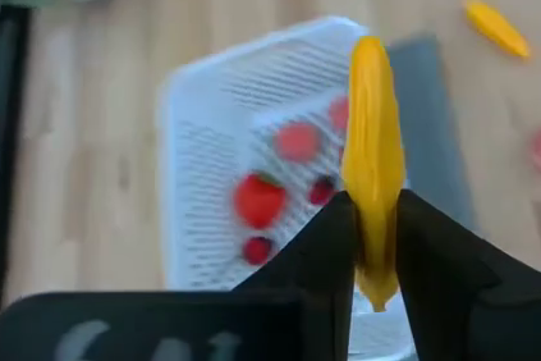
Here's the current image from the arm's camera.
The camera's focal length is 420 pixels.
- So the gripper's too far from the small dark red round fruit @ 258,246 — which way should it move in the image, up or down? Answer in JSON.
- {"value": "down"}
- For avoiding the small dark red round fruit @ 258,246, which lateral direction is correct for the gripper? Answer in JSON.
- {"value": "right"}
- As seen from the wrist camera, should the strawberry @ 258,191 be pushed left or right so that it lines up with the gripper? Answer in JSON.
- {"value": "right"}
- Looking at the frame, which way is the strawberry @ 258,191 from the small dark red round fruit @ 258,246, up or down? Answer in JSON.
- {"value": "up"}
